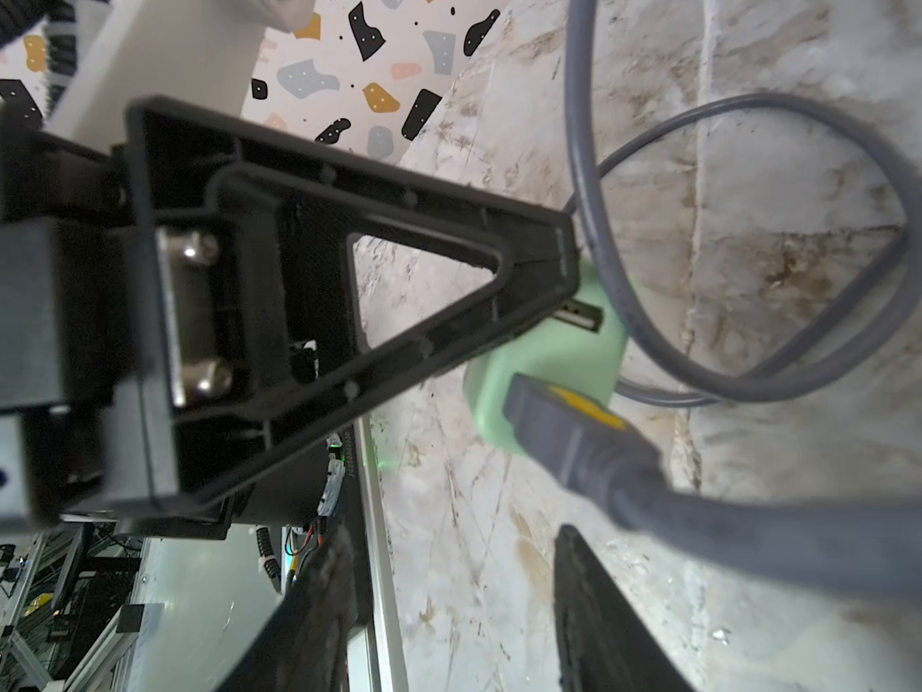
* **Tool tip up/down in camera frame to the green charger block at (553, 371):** Up
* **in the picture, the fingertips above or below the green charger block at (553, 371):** Below
